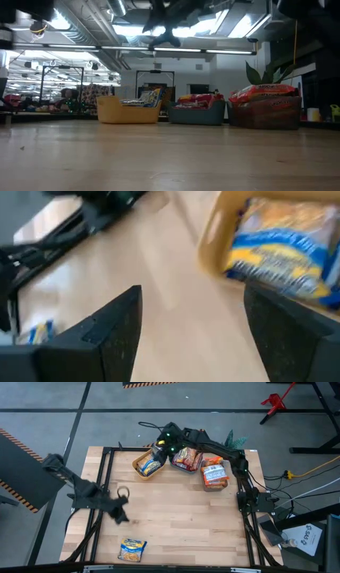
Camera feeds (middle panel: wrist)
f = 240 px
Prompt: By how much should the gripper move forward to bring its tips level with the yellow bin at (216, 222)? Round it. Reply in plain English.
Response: Still 23 centimeters.

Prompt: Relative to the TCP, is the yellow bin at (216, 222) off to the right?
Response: Yes

